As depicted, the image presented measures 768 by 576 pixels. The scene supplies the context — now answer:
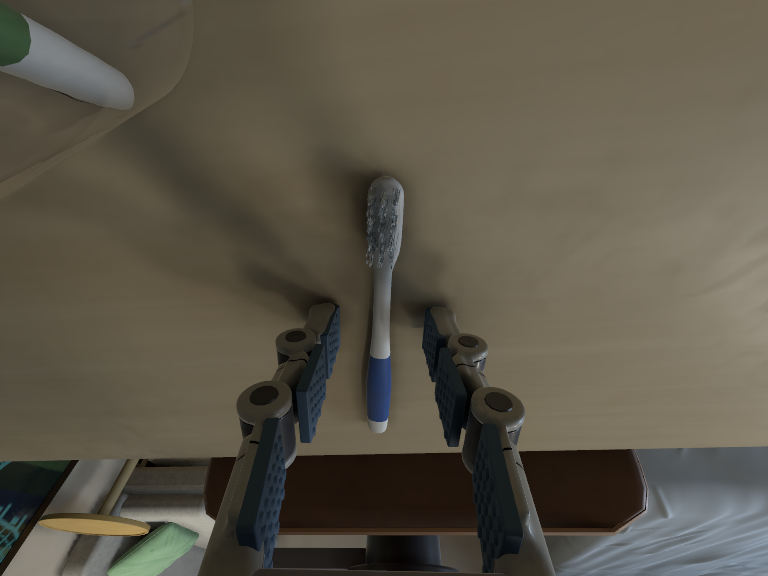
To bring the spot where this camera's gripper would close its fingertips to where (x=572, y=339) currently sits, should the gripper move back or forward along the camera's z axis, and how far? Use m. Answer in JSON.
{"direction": "forward", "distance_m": 0.028}

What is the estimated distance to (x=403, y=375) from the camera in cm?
19.2

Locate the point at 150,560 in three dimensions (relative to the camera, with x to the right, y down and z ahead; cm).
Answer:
(-161.0, 187.9, 219.3)

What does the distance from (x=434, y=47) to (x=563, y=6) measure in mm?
32

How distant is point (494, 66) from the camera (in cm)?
8.7

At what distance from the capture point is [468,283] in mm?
141

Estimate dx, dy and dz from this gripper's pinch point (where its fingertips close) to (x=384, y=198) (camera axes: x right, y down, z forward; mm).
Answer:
(1, -54, -36)

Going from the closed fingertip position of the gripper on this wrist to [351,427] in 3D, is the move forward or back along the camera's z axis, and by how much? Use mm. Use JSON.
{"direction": "forward", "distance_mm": 104}

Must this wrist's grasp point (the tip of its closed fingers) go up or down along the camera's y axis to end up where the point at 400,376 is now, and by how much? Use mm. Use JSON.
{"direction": "down", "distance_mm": 28}

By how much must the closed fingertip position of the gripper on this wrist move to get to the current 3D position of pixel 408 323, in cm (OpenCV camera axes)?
(1.3, -0.8, 2.2)

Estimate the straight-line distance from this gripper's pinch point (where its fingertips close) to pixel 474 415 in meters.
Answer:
0.055

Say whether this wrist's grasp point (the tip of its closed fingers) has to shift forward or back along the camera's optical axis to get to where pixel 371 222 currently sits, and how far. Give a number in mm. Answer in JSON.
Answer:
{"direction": "back", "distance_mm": 34}

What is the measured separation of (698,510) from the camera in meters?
1.408

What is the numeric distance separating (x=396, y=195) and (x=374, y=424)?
0.167 meters

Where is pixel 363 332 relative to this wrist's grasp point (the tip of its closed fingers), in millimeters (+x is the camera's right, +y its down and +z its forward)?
(-10, -2, 27)

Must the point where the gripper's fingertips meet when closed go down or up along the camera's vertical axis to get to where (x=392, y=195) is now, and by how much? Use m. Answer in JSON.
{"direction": "up", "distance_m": 0.055}

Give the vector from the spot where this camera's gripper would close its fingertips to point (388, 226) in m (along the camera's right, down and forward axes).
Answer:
(0.003, -0.048, -0.021)

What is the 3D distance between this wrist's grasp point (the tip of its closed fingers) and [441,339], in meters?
0.027

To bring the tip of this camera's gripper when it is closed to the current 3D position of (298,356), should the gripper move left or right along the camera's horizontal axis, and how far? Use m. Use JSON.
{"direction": "left", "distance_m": 0.029}
